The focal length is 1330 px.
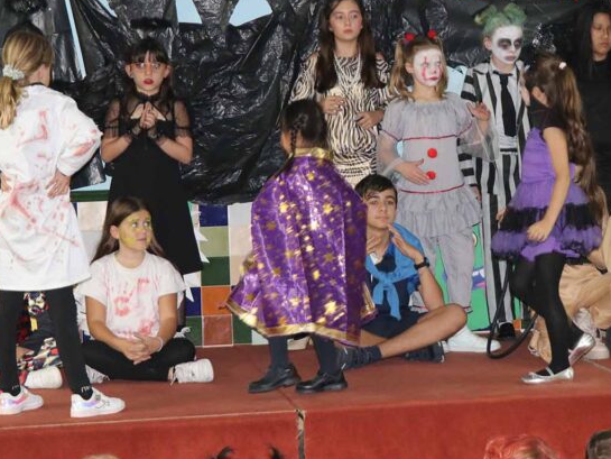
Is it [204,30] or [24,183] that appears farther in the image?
[204,30]

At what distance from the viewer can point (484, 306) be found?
6.64 metres

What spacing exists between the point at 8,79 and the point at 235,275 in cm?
209

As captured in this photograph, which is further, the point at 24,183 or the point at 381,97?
the point at 381,97

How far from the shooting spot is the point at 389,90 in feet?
20.6

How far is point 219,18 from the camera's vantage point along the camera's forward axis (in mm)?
6517

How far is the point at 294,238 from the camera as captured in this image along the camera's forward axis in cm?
525

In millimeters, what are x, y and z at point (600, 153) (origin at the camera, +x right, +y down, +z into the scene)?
(1464, -379, 6536)

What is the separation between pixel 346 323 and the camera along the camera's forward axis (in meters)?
5.24

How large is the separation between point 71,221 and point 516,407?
1.83 m

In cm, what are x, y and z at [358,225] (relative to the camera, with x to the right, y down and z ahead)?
(21, -2, 536)

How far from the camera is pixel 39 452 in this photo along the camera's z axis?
15.7 ft

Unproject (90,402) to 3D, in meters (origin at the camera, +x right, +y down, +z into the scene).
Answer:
(-0.79, 0.64, 4.97)

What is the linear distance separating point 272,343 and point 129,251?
78 centimetres

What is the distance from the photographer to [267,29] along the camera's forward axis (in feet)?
21.5

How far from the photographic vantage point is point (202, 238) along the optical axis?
22.1ft

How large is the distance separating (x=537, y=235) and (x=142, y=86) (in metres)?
1.99

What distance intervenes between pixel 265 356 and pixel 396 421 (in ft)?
4.76

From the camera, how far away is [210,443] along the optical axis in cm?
485

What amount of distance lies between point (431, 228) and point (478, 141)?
0.50m

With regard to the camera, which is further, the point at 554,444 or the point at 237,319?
the point at 237,319
